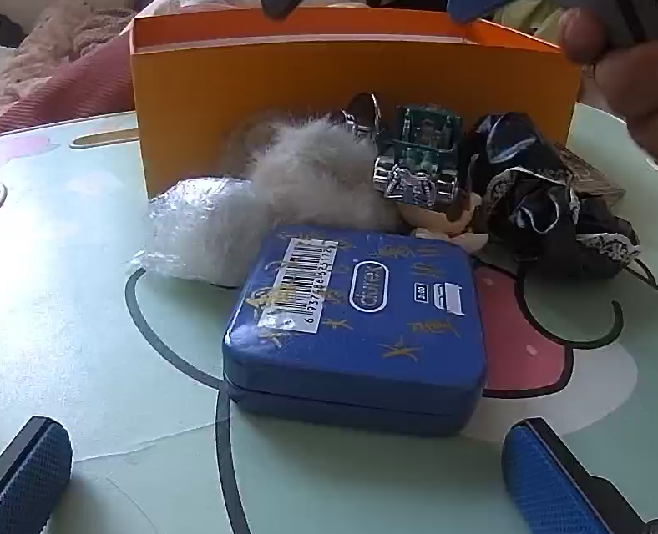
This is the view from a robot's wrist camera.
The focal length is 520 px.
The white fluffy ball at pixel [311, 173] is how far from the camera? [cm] It's roughly 17.2 centimetres from the lens.
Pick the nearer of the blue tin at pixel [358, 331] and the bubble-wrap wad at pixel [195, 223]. The blue tin is closer to the camera.
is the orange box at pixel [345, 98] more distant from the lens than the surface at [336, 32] Nope
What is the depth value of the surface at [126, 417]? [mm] The surface at [126, 417] sits about 124 millimetres away.
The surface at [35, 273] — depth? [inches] The surface at [35, 273] sits about 6.7 inches away.
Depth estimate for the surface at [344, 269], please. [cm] I'd estimate 15.0 centimetres.
